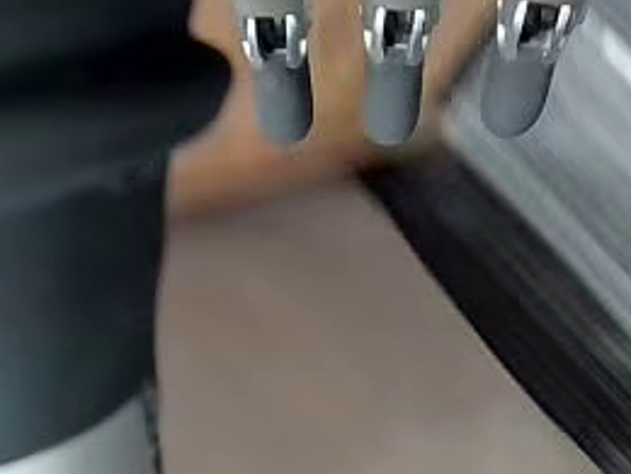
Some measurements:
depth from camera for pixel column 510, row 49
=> around 15.1 cm
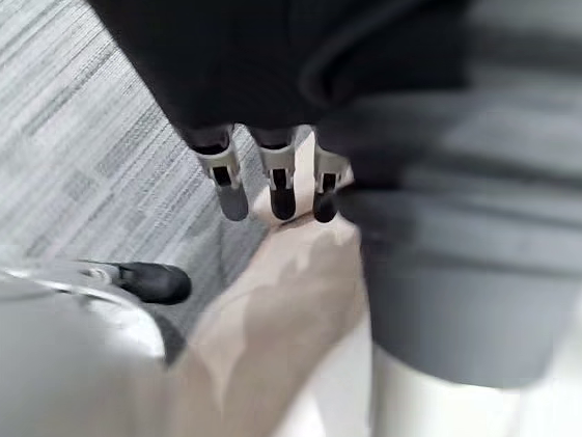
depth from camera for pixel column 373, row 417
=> around 8.7 cm
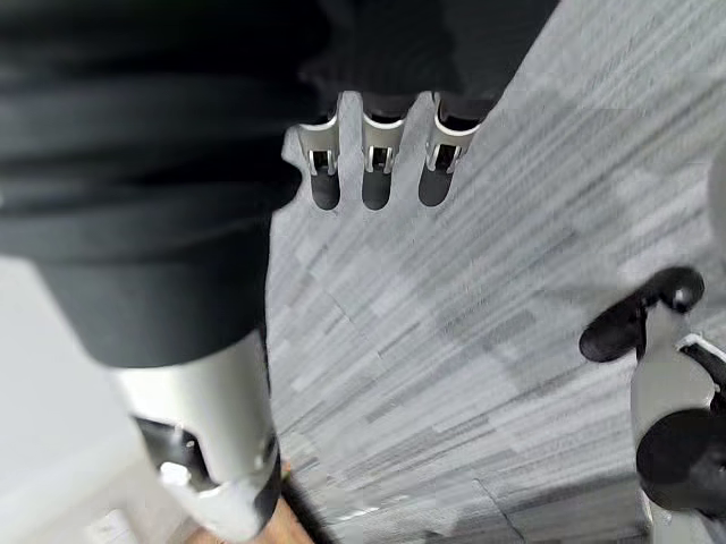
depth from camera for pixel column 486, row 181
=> around 55.7 cm
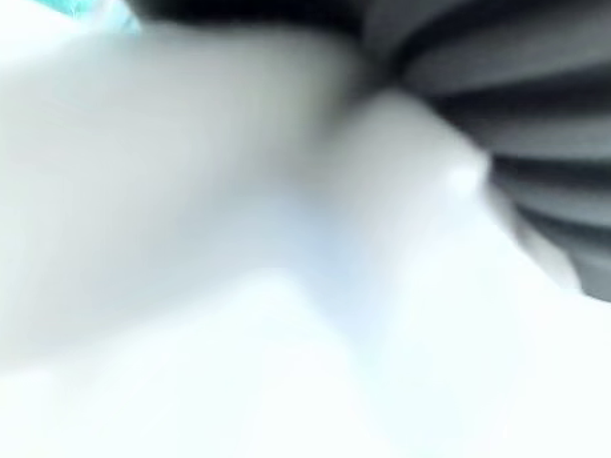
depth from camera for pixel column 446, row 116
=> around 7.8 cm
